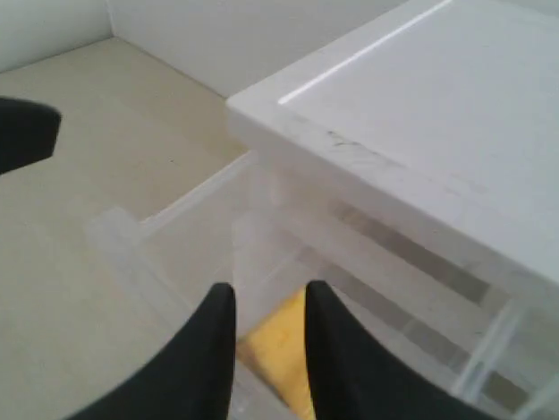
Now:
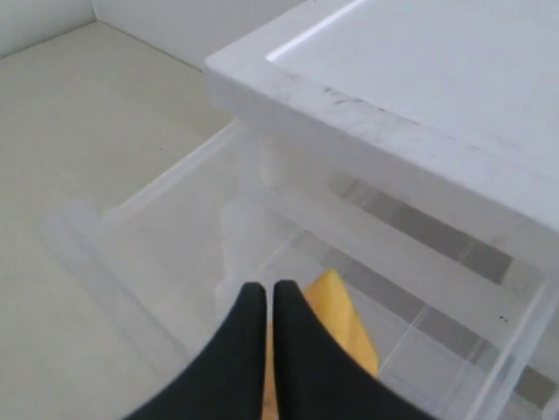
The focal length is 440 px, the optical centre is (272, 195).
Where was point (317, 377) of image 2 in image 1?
on the gripper
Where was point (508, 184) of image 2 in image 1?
[476, 220]
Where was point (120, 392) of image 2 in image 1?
hidden
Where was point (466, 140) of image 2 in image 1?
[445, 180]
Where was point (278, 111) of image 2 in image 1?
[288, 149]
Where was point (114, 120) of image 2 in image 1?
[130, 134]
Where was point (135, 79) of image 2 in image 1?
[150, 94]
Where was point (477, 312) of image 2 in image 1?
[455, 325]
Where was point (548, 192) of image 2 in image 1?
[508, 228]
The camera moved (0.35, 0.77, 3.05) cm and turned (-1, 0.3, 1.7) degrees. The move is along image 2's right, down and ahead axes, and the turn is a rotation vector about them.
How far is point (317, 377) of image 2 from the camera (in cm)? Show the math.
Same point in image 1: it moves with the camera, so can't triangulate
Estimated depth ≈ 7.3 cm
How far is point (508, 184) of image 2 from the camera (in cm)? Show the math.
Same point in image 1: (476, 220)
Lens distortion: small
Without the rotation = (476, 220) rotated by (1, -0.3, -1.7) degrees = (474, 206)
Disparity in x = 474 - 508 = -34 px
Pixels from centre = 474 - 272 = 202 px
Depth = (focal length × move right - pixels from centre × move ahead) / disparity = (440 × 0.35 - 202 × 3.05) / (-34) = (154 - 616.1) / (-34) = -462.1 / (-34) = 13.6 cm
